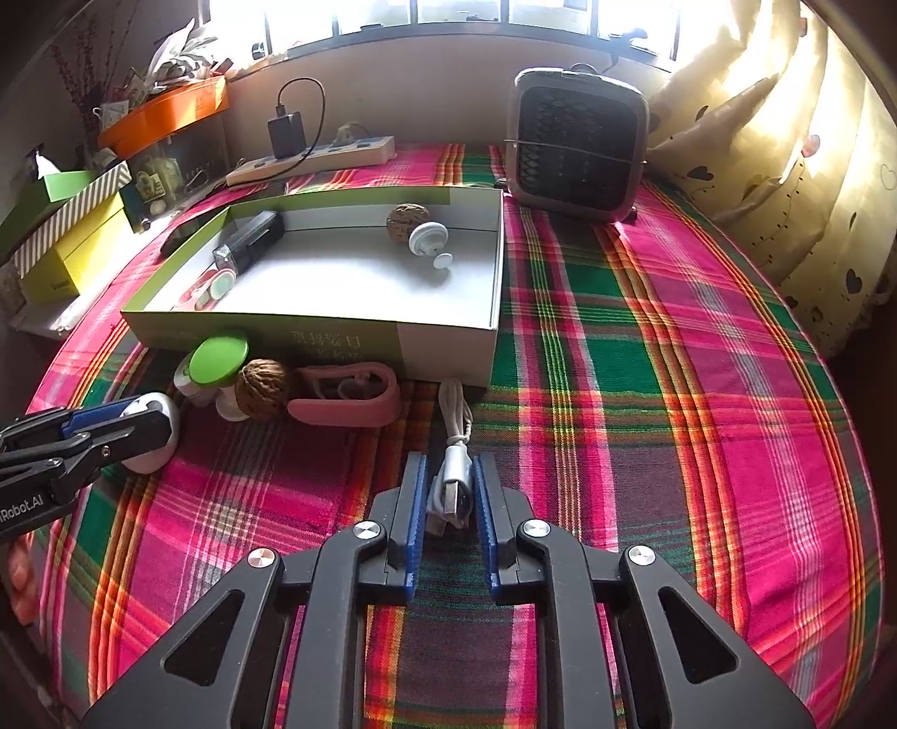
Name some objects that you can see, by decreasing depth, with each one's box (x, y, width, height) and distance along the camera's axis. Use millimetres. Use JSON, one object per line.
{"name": "white power strip", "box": [226, 136, 170, 50], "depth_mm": 363}
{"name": "black power adapter", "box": [268, 103, 39, 56], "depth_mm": 351}
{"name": "gray space heater", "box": [506, 68, 142, 154], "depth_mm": 209}
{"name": "brown walnut", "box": [386, 203, 45, 43], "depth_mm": 208}
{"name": "green white cardboard box", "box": [122, 187, 382, 199], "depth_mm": 198}
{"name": "pink plastic strap", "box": [287, 362, 115, 65], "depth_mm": 130}
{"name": "green round lid", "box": [189, 333, 59, 54], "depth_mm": 126}
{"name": "brown walnut", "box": [235, 359, 58, 61], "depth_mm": 123}
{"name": "white USB cable", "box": [427, 380, 46, 154], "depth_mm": 102}

